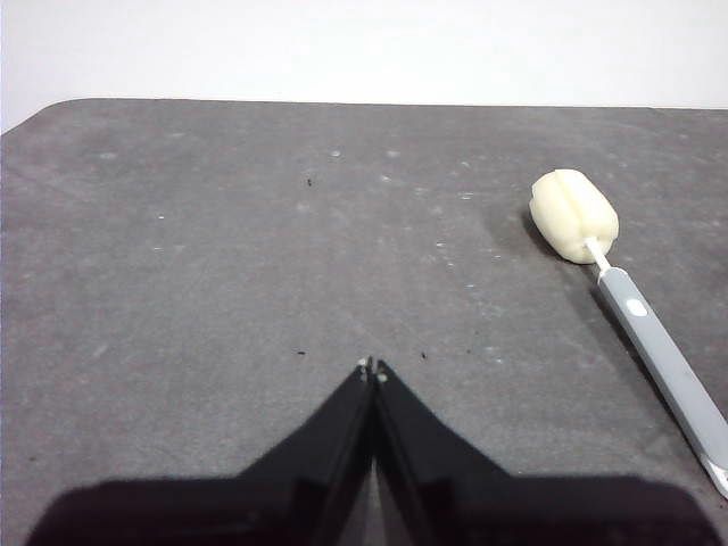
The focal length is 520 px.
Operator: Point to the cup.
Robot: No cup in view.
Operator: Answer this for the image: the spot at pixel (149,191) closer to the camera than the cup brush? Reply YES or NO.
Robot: NO.
